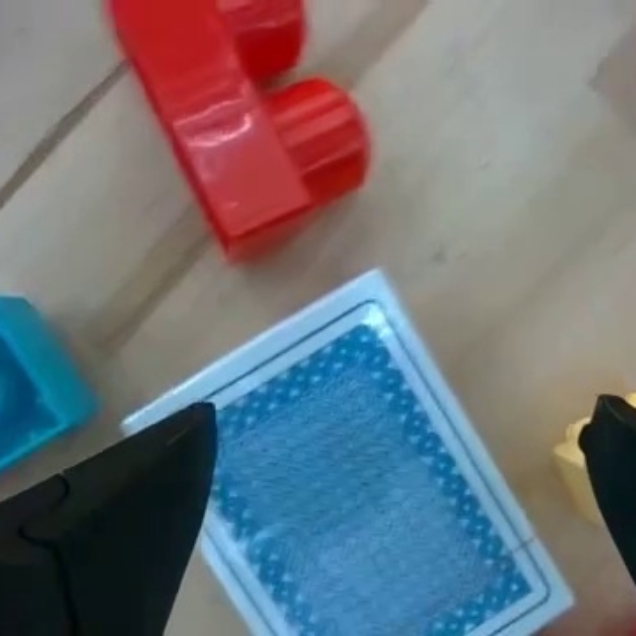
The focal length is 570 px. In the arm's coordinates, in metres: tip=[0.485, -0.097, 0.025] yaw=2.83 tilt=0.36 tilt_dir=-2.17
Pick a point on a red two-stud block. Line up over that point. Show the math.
Red two-stud block: at (269, 149)
Going straight down, the gripper lands at: (385, 408)
Offset right in the image ≈ -0.025 m
Offset up in the image ≈ 0.053 m
Image right, in the arm's axes = (cos(yaw), sin(yaw)) = (cos(2.83), sin(2.83)) = (-0.952, 0.307)
Image up, in the arm's axes = (-sin(yaw), cos(yaw)) = (-0.307, -0.952)
Move = offset right × image right + offset up × image up = -0.025 × (-0.952, 0.307) + 0.053 × (-0.307, -0.952) = (0.008, -0.058) m
Goal = tip + move = (0.485, -0.097) + (0.008, -0.058) = (0.493, -0.155) m
Length of the move = √(0.008² + (-0.058)²) = 0.059 m
Lined up to begin with (within 0.02 m)? 0.059 ≥ 0.02, so no
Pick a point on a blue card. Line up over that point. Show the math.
Blue card: at (368, 536)
Going straight down, the gripper lands at: (385, 408)
Offset right in the image ≈ -0.004 m
Offset up in the image ≈ -0.030 m
Image right, in the arm's axes = (cos(yaw), sin(yaw)) = (cos(2.83), sin(2.83)) = (-0.952, 0.307)
Image up, in the arm's axes = (-sin(yaw), cos(yaw)) = (-0.307, -0.952)
Move = offset right × image right + offset up × image up = -0.004 × (-0.952, 0.307) + (-0.030) × (-0.307, -0.952) = (0.013, 0.027) m
Goal = tip + move = (0.485, -0.097) + (0.013, 0.027) = (0.498, -0.070) m
Length of the move = √(0.013² + 0.027²) = 0.030 m
Lined up to begin with (within 0.02 m)? 0.030 ≥ 0.02, so no
